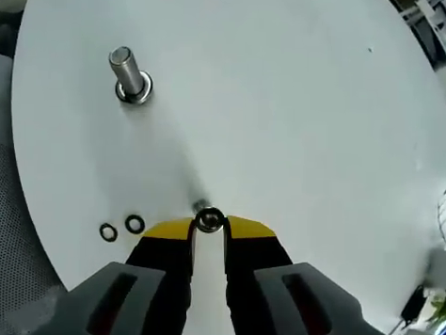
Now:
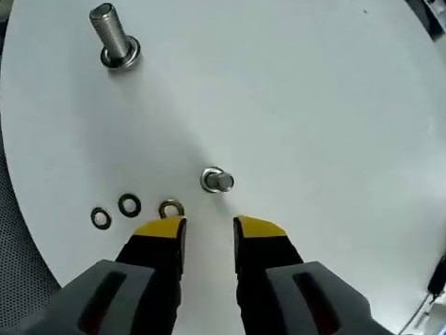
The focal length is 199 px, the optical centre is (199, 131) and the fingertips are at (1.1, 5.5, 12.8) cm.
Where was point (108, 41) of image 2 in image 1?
[125, 81]
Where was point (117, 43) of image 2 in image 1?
[132, 82]
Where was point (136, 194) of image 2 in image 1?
[141, 215]
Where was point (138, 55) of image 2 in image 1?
[151, 92]
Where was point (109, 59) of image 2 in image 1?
[123, 93]
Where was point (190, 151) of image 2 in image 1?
[191, 181]
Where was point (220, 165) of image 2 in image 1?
[216, 202]
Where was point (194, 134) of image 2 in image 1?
[196, 169]
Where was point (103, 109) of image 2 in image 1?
[115, 139]
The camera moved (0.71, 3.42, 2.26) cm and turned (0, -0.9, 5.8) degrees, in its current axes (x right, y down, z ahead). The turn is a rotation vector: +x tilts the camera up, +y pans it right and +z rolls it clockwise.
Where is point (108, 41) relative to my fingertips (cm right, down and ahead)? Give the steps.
In image 1: (125, 81)
Lens distortion: too large to triangulate
Estimated depth ≈ 13.3 cm
Right of the camera ≈ -7.1 cm
Down from the camera ≈ -7.0 cm
From the fingertips = (right, down, depth) - fingertips = (-7.1, -7.0, 13.3) - (1.1, 5.5, 12.8) = (-8.2, -12.5, 0.5) cm
Is that point where the fingertips would close? no
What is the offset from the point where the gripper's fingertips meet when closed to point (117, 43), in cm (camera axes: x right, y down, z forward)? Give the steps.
In image 1: (132, 82)
Lens distortion: too large to triangulate
Estimated depth ≈ 13.8 cm
Right of the camera ≈ -6.6 cm
Down from the camera ≈ -7.0 cm
From the fingertips = (right, down, depth) - fingertips = (-6.6, -7.0, 13.8) - (1.1, 5.5, 12.8) = (-7.7, -12.5, 1.0) cm
Is that point where the fingertips would close? no
